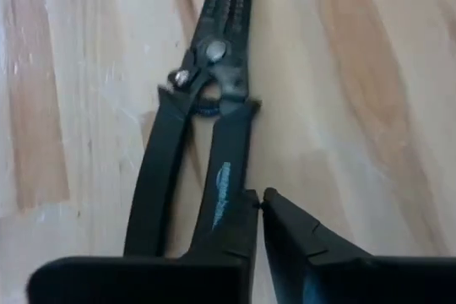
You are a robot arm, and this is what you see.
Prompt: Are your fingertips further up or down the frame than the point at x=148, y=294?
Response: up

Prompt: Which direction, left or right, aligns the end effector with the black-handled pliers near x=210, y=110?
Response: left

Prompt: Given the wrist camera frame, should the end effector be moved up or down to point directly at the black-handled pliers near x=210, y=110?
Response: up

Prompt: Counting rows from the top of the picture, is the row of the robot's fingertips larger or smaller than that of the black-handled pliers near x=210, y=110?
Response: larger

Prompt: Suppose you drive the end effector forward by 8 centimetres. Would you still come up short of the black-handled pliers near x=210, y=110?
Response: no

